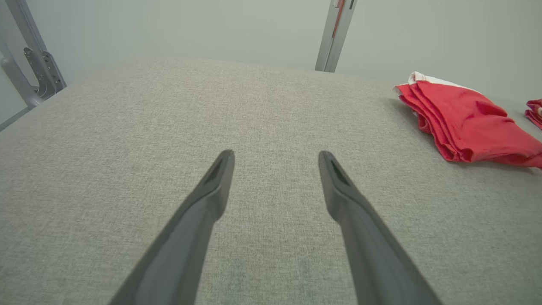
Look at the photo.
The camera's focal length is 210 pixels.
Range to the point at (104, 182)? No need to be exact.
19cm.
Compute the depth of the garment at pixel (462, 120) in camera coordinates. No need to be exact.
26cm.
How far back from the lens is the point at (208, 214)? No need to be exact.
8cm.
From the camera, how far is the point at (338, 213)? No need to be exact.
8cm.
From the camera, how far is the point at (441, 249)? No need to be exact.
18cm.
